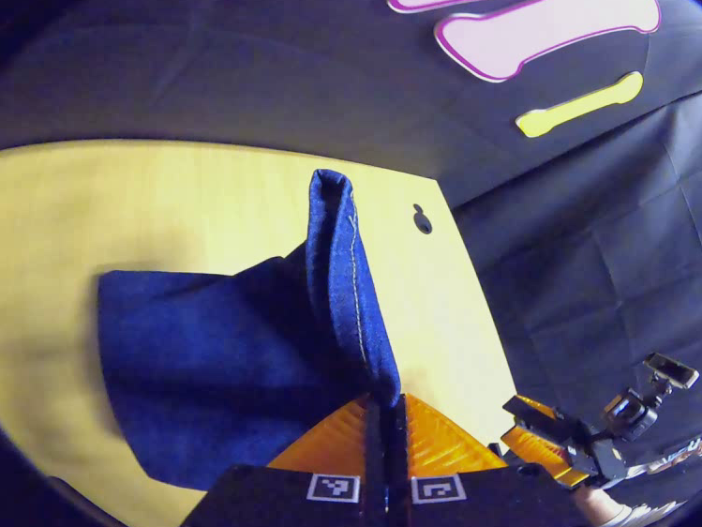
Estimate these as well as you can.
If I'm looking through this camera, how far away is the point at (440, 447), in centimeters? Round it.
9 centimeters

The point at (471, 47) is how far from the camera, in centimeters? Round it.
19 centimeters

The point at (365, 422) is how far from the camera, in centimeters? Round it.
11 centimeters

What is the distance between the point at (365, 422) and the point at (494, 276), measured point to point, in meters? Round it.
0.97 meters

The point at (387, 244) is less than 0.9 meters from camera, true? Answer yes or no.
yes

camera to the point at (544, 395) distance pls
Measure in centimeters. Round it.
94 centimeters

